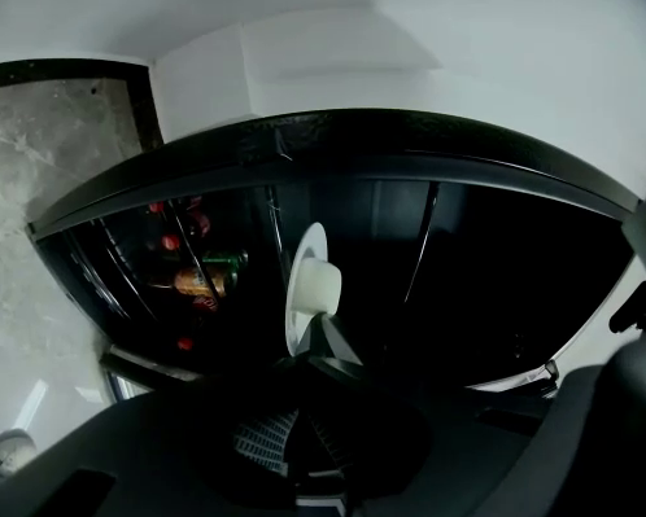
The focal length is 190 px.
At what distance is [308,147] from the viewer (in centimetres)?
8.7

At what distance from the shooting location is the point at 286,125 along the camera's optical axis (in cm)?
8.1

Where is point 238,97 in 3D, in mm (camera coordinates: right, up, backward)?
(-191, 380, -359)

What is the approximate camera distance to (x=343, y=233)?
44.7 cm

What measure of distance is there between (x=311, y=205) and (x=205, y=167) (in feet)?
1.061

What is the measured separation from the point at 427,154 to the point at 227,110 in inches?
19.79

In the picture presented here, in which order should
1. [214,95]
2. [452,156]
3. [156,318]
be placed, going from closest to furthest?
[452,156]
[156,318]
[214,95]

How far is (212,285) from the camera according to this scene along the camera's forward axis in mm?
254

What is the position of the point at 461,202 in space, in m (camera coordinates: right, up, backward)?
(0.316, 0.128, -0.395)

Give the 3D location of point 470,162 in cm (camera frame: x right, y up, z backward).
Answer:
(7.8, 5.0, -8.5)

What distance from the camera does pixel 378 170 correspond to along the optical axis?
0.093m

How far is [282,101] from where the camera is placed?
401 mm

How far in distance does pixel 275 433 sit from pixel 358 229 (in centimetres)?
40.8

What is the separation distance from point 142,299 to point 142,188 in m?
0.244

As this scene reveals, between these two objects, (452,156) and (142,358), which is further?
(142,358)

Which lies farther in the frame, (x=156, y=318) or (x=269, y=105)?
(x=269, y=105)

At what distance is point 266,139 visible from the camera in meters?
0.084

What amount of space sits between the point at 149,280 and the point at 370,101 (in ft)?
2.145

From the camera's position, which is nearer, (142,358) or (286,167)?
(286,167)

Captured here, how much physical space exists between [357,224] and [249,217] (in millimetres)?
240

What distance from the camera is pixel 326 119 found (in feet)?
0.263

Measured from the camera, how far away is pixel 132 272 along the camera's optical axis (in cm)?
33.1

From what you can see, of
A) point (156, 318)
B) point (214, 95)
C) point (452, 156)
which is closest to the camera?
point (452, 156)
